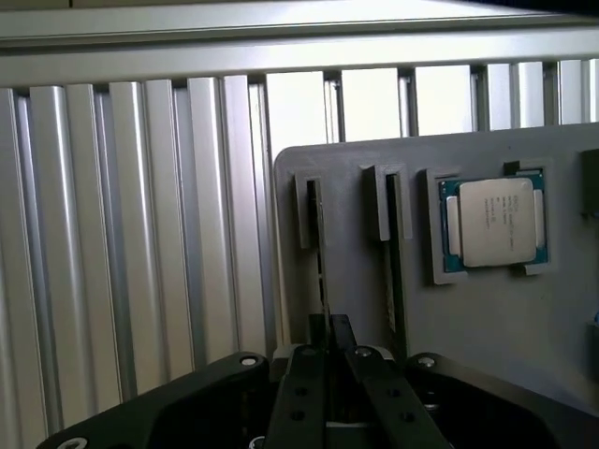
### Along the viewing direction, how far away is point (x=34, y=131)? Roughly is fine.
19 cm

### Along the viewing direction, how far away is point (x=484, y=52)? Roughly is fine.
20 cm

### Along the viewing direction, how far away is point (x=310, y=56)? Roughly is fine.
19 cm

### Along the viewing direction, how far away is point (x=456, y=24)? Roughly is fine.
20 cm

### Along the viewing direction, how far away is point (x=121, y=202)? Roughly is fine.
19 cm

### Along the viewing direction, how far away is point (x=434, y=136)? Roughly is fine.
19 cm

